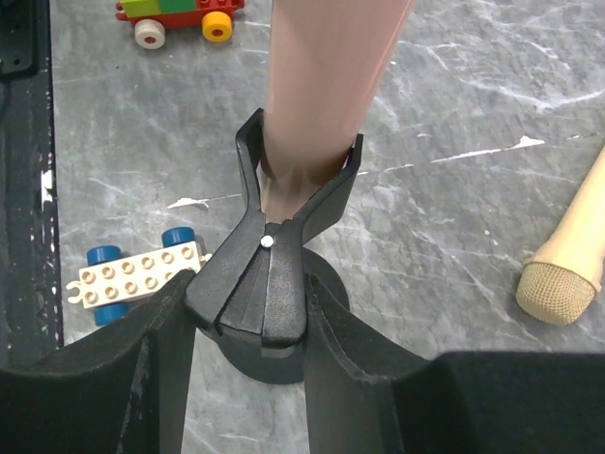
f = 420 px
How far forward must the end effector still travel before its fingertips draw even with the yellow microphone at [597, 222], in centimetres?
Around 12.0 cm.

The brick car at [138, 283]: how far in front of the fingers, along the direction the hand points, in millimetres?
Around 95 mm.

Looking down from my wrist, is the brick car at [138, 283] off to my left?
Yes.

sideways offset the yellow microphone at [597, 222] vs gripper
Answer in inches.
Right by 9.9 in.

